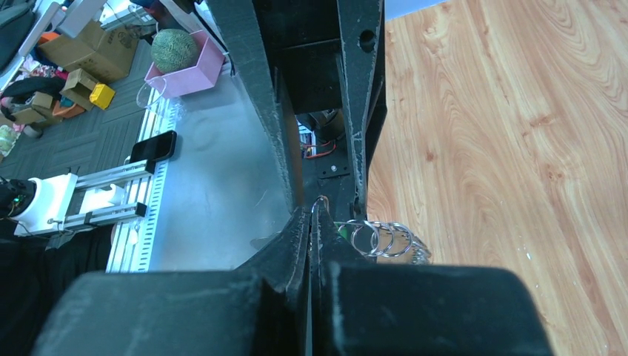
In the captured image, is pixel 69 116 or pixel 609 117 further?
pixel 69 116

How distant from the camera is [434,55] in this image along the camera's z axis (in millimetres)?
605

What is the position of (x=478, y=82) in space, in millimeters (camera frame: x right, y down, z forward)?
(291, -162, 549)

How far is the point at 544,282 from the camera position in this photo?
1.324 ft

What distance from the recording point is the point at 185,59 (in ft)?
2.58

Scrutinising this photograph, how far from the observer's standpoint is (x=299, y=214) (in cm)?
13.0

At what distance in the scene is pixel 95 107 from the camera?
270.1 cm

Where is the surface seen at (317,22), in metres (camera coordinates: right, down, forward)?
(0.003, -0.074, 0.153)

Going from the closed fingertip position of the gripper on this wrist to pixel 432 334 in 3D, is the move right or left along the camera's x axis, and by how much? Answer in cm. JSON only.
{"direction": "right", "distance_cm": 1.8}

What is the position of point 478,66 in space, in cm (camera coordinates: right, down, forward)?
(29.7, -19.5, 56.1)

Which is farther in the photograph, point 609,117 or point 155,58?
point 155,58

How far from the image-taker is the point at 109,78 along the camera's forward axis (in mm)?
2742

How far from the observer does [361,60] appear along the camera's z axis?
14.1 cm

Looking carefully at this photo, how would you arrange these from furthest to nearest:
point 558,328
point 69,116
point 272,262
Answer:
point 69,116
point 558,328
point 272,262

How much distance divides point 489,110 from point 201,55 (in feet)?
2.08

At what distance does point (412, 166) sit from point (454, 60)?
225mm

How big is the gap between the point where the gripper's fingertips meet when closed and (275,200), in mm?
463

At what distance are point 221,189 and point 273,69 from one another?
1.805ft

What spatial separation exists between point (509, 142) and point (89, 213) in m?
0.90

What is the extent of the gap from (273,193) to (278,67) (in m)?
0.47

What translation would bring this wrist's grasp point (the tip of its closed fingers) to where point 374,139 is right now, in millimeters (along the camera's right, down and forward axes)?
(43, -39, 36)

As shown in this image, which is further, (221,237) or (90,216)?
(90,216)

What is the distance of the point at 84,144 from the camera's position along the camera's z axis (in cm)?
252.8

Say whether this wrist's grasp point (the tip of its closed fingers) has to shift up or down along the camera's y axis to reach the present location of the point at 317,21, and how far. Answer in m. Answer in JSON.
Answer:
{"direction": "up", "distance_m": 0.092}

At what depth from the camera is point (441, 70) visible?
1.921 feet

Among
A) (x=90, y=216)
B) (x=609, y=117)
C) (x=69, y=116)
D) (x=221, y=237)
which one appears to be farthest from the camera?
(x=69, y=116)

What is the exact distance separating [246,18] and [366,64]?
0.06 meters
